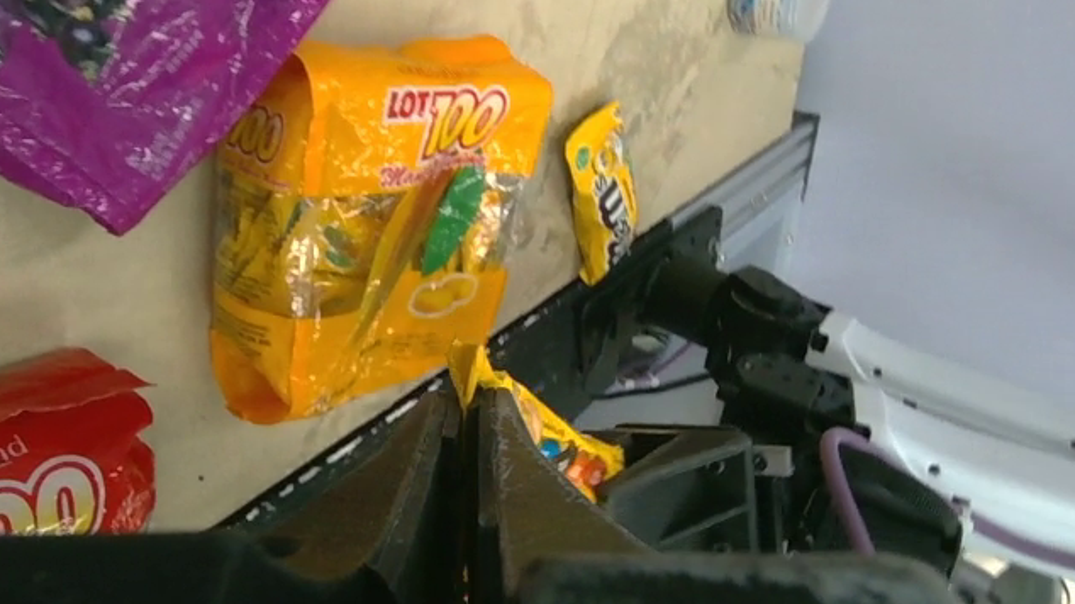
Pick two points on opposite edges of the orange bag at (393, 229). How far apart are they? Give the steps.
True size ≈ 13.3 cm
Opposite edges: (215, 225), (505, 233)
Size in the image = √((505 - 215)² + (233 - 225)²) = 290 px
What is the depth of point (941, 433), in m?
0.39
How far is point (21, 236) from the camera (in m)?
0.25
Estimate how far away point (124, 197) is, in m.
0.21
